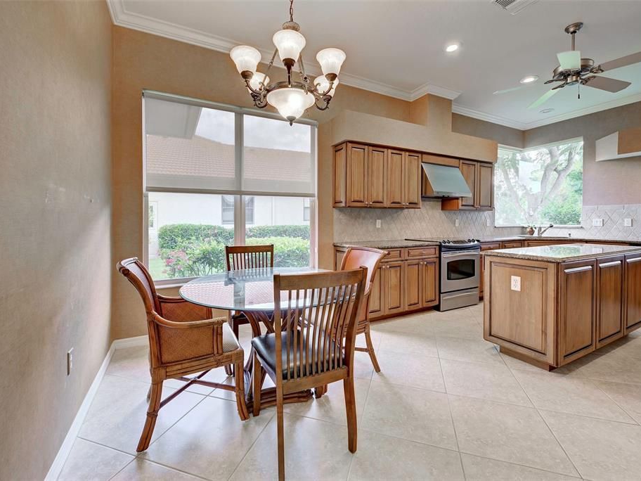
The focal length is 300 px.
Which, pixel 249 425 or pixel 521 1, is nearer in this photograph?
pixel 249 425

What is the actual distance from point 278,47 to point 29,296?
6.05 feet

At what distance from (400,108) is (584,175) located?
3384 millimetres

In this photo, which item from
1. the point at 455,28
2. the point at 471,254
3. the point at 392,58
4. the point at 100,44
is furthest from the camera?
the point at 471,254

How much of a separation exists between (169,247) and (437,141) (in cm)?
382

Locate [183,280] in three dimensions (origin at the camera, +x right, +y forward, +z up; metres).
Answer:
(-1.45, 3.18, -0.43)

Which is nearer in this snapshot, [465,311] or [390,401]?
[390,401]

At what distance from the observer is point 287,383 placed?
147 cm

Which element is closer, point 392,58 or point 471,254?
point 392,58

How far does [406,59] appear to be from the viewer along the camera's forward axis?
3597 mm

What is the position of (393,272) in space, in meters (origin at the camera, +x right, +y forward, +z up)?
(0.92, 3.71, -0.40)

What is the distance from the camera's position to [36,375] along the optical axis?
131cm

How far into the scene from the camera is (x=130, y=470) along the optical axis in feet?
4.91

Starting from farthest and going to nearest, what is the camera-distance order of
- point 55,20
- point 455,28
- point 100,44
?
point 455,28
point 100,44
point 55,20

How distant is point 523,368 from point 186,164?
366cm

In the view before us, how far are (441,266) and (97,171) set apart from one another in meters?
3.87

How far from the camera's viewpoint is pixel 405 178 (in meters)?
4.13

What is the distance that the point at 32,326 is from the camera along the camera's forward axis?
1279mm

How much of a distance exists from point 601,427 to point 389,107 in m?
4.12

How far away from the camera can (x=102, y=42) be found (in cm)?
248

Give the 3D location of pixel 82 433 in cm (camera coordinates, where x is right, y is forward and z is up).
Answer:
(-138, 176, -112)

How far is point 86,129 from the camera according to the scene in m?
2.07

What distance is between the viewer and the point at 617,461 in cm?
150
